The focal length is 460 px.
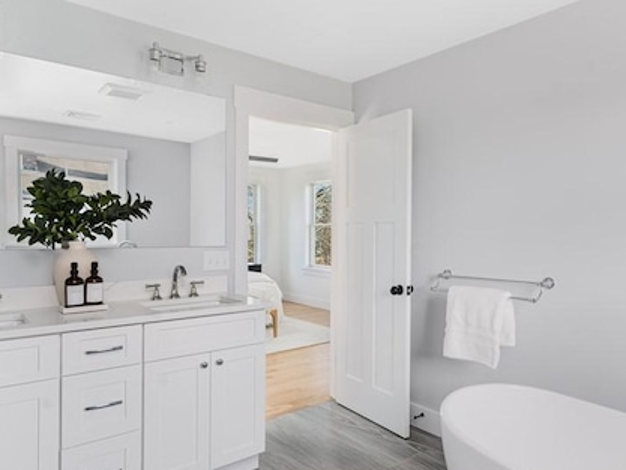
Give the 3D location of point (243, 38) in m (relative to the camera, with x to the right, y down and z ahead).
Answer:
(-0.39, -1.16, 2.76)

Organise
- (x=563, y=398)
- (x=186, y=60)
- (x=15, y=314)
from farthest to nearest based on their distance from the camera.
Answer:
1. (x=186, y=60)
2. (x=15, y=314)
3. (x=563, y=398)

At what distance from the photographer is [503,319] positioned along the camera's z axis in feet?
7.53

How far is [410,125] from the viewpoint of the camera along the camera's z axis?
9.03ft

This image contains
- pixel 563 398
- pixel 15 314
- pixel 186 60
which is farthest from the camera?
pixel 186 60

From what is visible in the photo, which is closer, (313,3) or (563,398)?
(563,398)

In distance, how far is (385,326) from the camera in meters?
2.97

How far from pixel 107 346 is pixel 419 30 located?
226 cm

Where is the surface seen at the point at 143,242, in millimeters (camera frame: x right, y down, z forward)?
(-919, 42, 2678)

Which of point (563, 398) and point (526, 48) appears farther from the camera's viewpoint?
point (526, 48)

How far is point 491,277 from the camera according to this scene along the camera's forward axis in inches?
99.3

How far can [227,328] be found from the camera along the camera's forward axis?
243 cm

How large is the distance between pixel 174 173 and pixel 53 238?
72 centimetres

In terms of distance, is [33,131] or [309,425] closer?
[33,131]

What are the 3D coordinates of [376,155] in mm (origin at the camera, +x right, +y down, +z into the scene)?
(437, -536, 3052)

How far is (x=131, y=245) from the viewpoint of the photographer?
265 centimetres

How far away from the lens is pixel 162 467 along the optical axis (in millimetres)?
2235

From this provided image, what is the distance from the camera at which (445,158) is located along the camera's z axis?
2815 millimetres

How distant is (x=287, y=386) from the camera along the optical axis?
3.85 metres

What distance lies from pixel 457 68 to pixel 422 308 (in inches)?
60.7

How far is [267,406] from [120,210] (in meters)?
1.80

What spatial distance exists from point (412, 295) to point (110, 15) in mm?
2344

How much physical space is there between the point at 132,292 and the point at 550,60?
2.54 m
